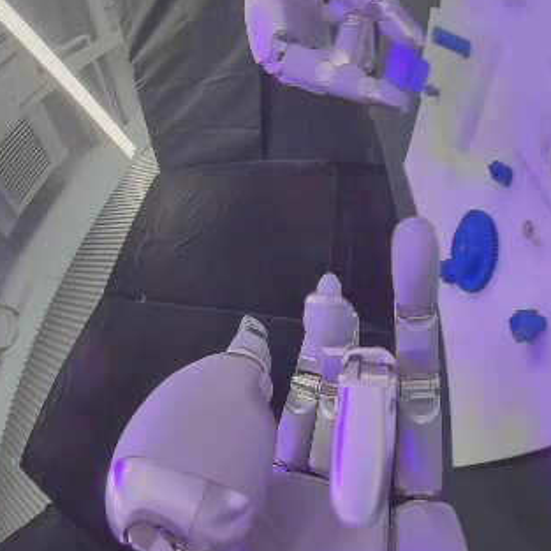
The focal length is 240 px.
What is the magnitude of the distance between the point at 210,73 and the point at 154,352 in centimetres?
106.7

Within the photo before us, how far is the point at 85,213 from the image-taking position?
152.7 cm

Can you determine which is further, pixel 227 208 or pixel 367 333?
pixel 227 208

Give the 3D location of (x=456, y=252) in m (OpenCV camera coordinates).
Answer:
(0.169, -0.024, 0.190)

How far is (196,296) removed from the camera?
900mm

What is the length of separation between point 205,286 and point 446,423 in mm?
867

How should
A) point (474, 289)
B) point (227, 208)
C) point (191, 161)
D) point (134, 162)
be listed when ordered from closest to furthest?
point (474, 289) < point (227, 208) < point (191, 161) < point (134, 162)

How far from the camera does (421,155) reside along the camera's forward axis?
0.30 metres

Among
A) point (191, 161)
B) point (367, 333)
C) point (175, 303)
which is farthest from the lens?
point (191, 161)

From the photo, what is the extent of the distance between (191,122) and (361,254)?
42.16 inches

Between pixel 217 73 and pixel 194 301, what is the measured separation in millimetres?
893

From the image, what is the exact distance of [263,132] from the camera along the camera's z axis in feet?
4.03

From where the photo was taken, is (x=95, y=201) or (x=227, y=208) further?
(x=95, y=201)

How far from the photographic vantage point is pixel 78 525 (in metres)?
0.44

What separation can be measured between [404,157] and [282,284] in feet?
1.85

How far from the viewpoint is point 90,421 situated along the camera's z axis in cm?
65.6

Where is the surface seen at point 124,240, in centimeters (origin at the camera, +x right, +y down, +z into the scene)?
(-86.2, -19.3, 122.1)

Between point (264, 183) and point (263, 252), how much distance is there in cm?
38.8

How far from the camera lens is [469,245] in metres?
0.17

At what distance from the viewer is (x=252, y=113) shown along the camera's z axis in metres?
1.16

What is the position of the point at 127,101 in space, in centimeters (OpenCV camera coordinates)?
(-154.7, -159.4, 212.8)

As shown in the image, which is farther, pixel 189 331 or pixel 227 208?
pixel 227 208

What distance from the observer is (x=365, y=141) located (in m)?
1.12
